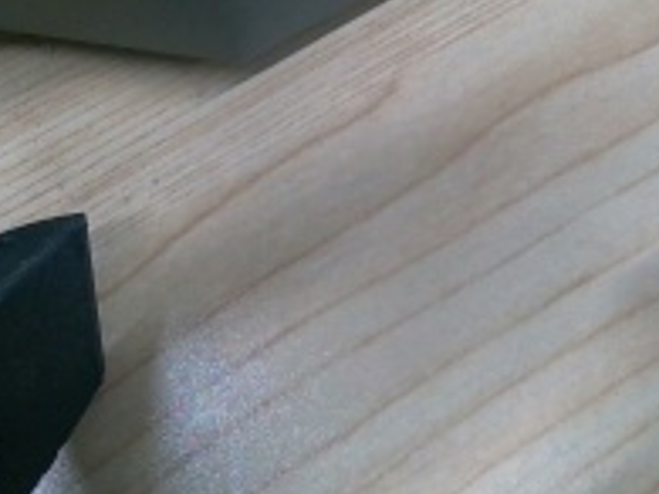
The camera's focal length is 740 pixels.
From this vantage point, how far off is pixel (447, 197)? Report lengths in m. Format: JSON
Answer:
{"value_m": 0.138}
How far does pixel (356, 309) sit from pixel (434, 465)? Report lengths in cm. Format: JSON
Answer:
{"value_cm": 2.9}
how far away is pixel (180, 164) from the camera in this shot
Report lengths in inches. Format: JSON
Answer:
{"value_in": 5.7}
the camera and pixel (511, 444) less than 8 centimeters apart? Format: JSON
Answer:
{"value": false}
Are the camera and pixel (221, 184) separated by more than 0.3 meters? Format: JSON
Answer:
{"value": false}
